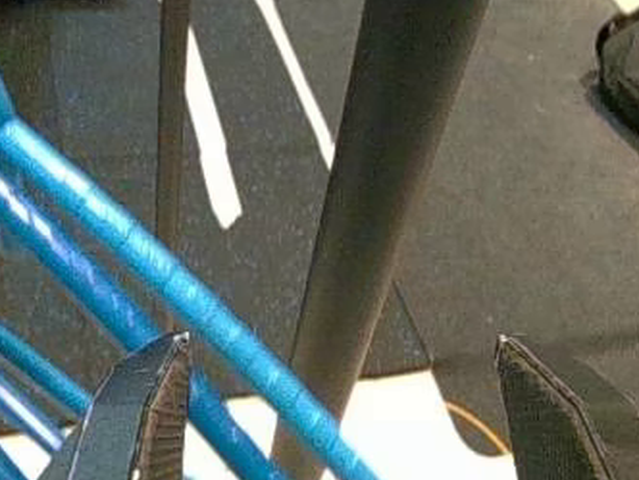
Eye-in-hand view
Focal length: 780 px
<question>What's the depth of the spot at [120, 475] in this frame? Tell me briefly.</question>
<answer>Close to 7.7 centimetres.</answer>
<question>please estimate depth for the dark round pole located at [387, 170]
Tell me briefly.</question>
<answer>Estimated at 13.2 centimetres.</answer>
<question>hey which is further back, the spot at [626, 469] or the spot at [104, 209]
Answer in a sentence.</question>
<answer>The spot at [104, 209] is deeper.</answer>
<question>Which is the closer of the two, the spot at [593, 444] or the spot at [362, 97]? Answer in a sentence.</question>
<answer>The spot at [593, 444] is closer to the camera.</answer>
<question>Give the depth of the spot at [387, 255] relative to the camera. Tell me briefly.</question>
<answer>About 15.1 centimetres from the camera.</answer>
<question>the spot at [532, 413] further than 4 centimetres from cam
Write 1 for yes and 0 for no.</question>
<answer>1</answer>
